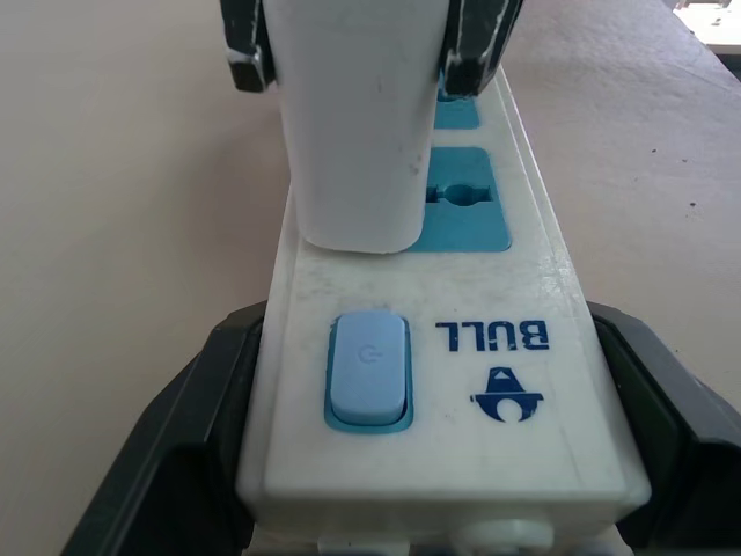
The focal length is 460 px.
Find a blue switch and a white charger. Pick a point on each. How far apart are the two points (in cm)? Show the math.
Blue switch: at (368, 368), depth ≈ 7.0 cm
White charger: at (352, 127), depth ≈ 6.9 cm
Offset across the image ≈ 3.6 cm
Depth offset = 7.0 - 6.9 = 0.1 cm
Total distance = sqrt(offset across the image^2 + depth offset^2) = sqrt(3.6^2 + 0.1^2) = 3.6 cm
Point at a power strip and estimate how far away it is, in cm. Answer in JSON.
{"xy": [510, 383], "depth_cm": 7.1}
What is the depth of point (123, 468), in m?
0.06
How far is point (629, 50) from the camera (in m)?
0.21
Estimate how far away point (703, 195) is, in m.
0.15
